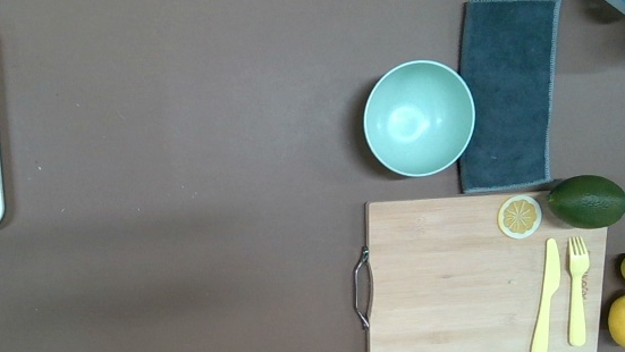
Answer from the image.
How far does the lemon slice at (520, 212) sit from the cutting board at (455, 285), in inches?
Approx. 5.0 inches
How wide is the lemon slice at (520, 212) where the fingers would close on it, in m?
Approx. 0.058 metres
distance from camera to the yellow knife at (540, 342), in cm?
Approx. 60.6 centimetres
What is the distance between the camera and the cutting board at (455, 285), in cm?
Approx. 59.1 centimetres
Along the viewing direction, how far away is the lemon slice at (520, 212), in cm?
Approx. 57.4 centimetres
